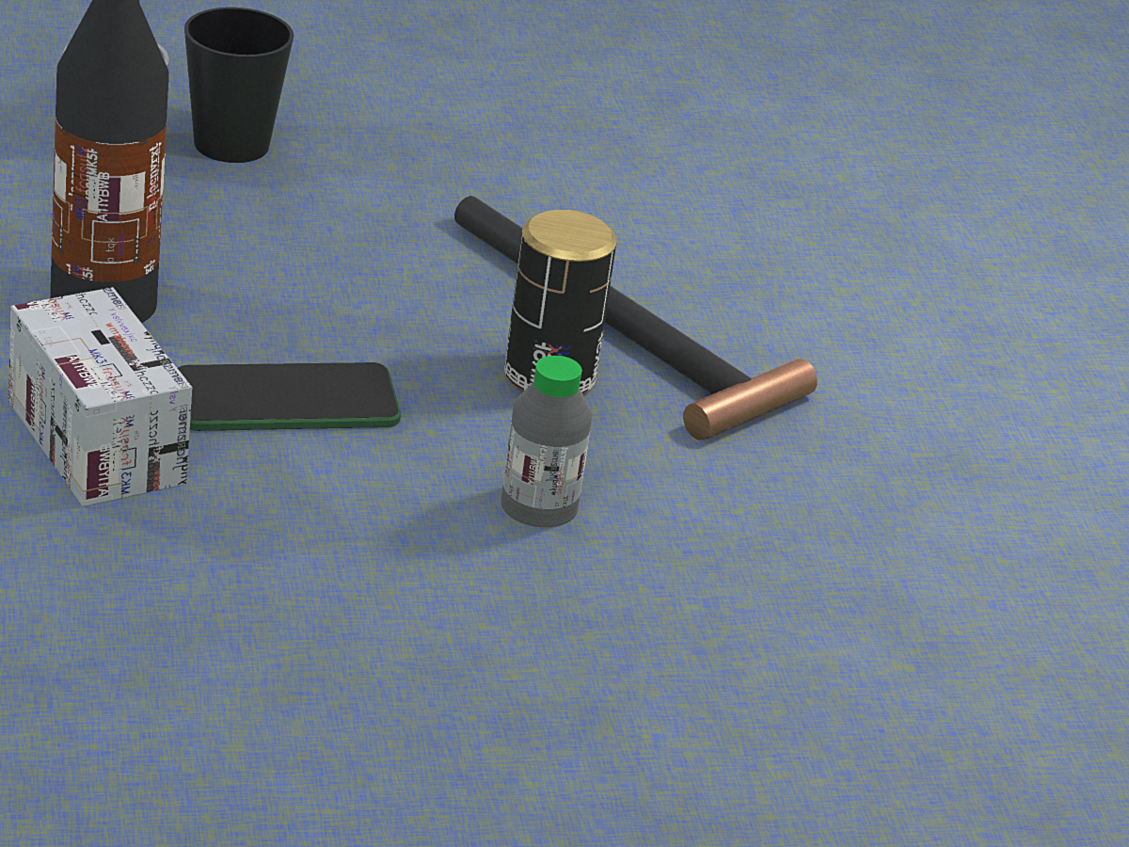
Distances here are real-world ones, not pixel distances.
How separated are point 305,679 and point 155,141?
0.440 meters

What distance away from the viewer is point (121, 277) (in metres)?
2.063

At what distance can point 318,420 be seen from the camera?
200.8cm

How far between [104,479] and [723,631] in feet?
1.350

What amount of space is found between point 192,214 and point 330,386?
26.1 cm

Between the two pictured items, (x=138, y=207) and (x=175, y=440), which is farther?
(x=138, y=207)

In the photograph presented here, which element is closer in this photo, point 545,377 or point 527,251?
point 545,377

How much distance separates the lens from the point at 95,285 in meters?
2.063

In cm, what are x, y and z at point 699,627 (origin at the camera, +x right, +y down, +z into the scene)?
(8.6, 13.0, 187.8)

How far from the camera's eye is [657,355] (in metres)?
2.131

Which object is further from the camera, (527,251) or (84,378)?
(527,251)

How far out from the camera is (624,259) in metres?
2.256

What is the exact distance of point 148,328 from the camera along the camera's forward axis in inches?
82.36

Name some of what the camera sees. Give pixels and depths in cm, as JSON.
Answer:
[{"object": "box", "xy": [99, 395], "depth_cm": 187.5}, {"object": "bottle", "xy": [548, 446], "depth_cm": 191.2}]

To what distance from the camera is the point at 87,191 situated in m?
2.023

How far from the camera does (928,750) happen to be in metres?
1.802

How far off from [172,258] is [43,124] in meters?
0.221

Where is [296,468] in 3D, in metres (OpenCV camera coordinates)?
(-0.179, 0.030, 1.971)
